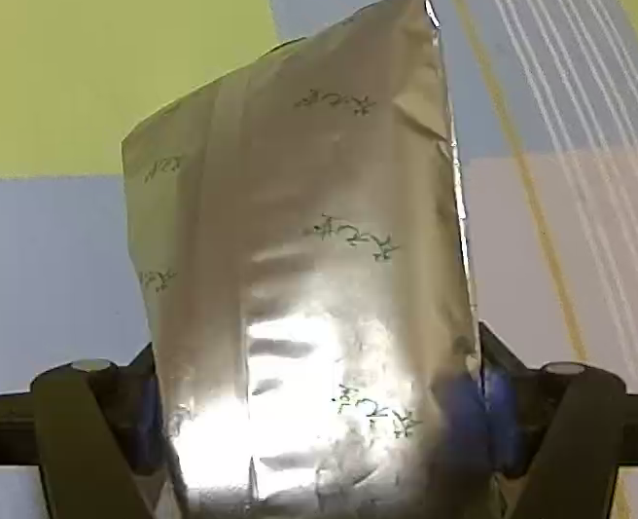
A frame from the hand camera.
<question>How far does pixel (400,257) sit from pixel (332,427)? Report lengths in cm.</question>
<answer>3.1 cm.</answer>
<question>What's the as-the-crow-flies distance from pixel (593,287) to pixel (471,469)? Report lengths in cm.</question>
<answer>11.4 cm.</answer>
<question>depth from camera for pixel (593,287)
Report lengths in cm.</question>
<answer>21.2 cm.</answer>
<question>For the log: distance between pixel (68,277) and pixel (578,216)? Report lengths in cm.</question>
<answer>15.4 cm.</answer>
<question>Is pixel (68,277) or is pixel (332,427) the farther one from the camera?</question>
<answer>Pixel (68,277).</answer>
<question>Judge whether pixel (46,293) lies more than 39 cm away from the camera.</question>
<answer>No.</answer>
